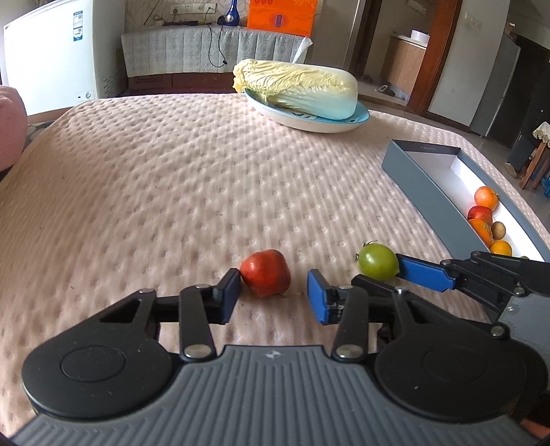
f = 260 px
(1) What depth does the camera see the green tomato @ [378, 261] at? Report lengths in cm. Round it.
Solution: Approximately 17 cm.
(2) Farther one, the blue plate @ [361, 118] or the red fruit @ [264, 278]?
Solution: The blue plate.
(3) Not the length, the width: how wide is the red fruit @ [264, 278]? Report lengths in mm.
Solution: Approximately 29 mm.
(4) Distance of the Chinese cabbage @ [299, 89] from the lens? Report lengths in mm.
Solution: Approximately 345 mm.
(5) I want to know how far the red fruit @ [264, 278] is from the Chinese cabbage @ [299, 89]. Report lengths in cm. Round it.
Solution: Approximately 30 cm.
